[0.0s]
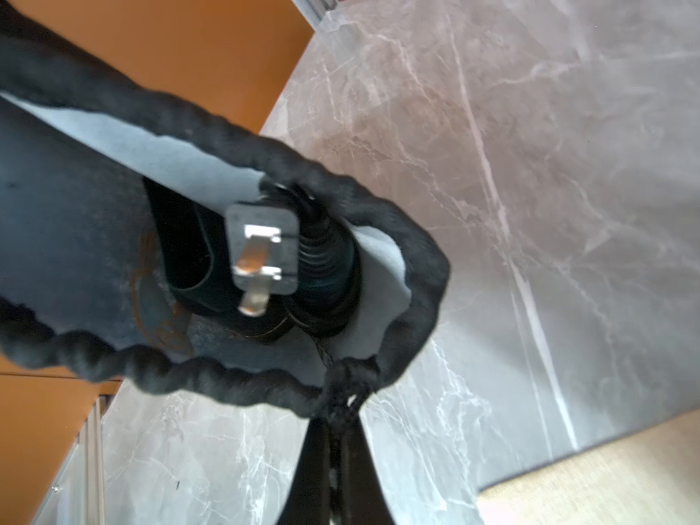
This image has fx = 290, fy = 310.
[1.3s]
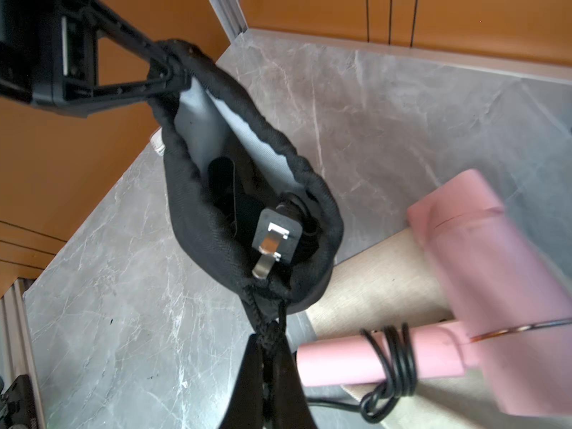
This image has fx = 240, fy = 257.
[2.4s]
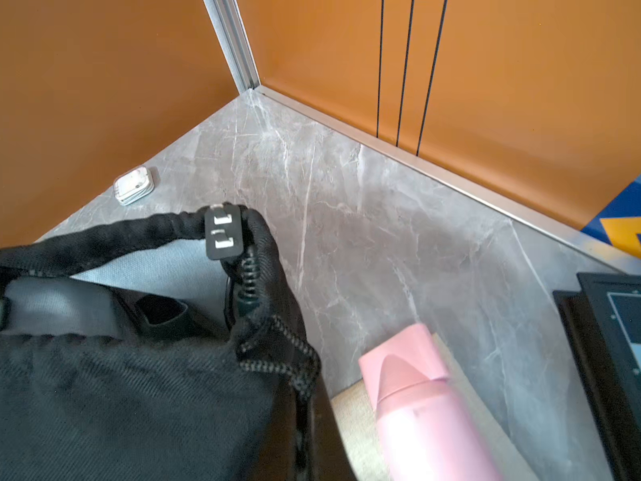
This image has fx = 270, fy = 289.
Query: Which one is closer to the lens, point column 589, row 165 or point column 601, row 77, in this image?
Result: point column 601, row 77
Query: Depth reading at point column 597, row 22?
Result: 8.3 in
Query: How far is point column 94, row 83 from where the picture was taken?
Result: 16.2 in
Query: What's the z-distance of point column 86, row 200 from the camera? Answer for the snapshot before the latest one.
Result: 19.7 in
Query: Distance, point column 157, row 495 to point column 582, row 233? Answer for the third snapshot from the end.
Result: 17.3 in
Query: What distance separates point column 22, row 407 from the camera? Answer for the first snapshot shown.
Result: 17.0 in
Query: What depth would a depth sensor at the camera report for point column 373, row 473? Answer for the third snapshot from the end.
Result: 2.9 in
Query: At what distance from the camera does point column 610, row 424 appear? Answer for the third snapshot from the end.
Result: 5.4 in
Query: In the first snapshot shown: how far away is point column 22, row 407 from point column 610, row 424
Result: 27.6 in
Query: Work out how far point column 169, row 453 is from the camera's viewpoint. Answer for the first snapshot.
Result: 12.7 in
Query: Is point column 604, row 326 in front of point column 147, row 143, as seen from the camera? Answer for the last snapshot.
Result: yes
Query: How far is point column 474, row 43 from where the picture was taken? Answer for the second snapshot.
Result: 13.4 in
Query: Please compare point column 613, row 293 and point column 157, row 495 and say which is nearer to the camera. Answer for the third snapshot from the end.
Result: point column 613, row 293
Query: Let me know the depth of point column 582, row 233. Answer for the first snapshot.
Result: 6.4 in
